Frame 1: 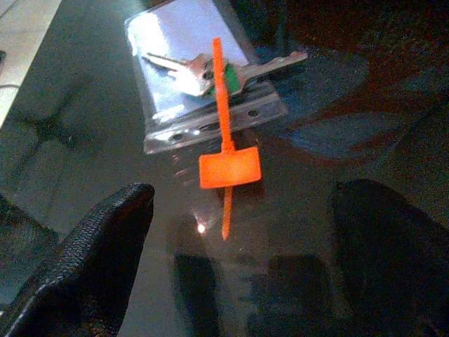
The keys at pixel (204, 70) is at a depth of 14.1 centimeters.
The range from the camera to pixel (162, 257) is 12.0 centimeters.
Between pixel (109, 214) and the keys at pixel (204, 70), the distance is 9.2 centimeters.
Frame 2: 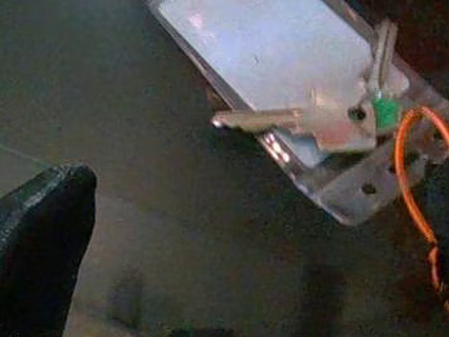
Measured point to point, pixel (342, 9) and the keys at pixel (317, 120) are 5.4 centimeters apart.
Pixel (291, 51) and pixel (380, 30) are 3.3 centimeters apart.
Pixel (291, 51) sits 18.4 centimeters from the camera.
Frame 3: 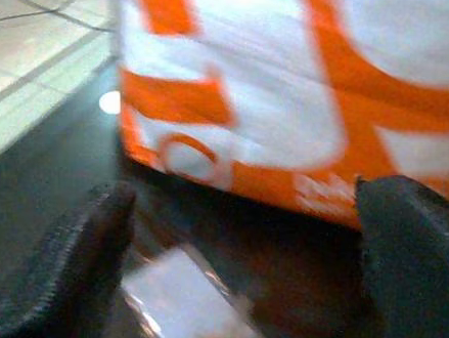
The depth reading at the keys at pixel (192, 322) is 28.1 centimeters.
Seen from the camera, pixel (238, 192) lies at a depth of 34.8 centimeters.
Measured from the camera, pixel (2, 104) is 119.9 centimeters away.
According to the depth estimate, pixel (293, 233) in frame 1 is 11.1 centimeters from the camera.
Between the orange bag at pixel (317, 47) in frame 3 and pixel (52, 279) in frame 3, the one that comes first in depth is pixel (52, 279) in frame 3.
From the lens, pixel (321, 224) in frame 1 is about 10.9 centimeters away.
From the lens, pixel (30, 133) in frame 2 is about 17.6 centimeters away.
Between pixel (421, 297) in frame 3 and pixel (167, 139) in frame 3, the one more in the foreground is pixel (421, 297) in frame 3.
